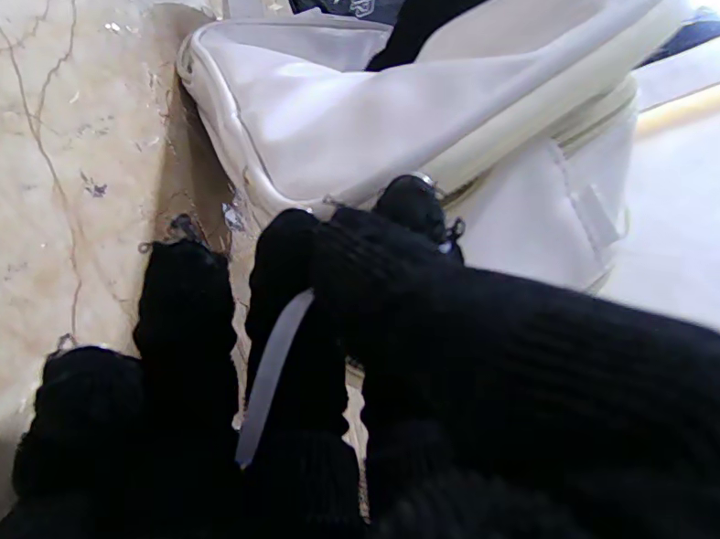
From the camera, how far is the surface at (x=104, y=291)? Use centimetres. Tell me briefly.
14.9 cm or so.

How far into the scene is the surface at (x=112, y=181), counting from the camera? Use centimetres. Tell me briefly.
Maybe 17.0 cm.

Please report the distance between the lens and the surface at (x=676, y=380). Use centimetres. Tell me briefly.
5.4 cm, roughly.

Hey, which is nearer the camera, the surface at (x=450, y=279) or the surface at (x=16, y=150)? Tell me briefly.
Closer: the surface at (x=450, y=279)

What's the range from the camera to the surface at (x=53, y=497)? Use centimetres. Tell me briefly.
7.6 cm, roughly.

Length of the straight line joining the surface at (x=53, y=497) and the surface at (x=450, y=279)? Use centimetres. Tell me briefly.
Best guess: 7.4 cm.

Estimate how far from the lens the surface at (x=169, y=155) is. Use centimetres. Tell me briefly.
Somewhere near 22.5 cm.

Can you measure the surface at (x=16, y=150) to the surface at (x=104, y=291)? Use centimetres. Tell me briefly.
About 4.9 cm.

